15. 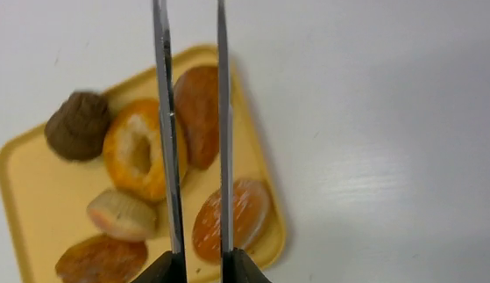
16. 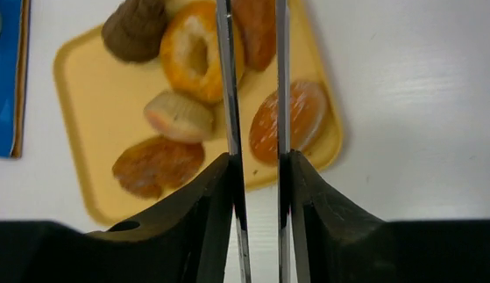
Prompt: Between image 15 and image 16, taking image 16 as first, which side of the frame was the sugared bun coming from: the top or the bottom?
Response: the top

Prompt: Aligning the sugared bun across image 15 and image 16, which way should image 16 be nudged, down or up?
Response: down

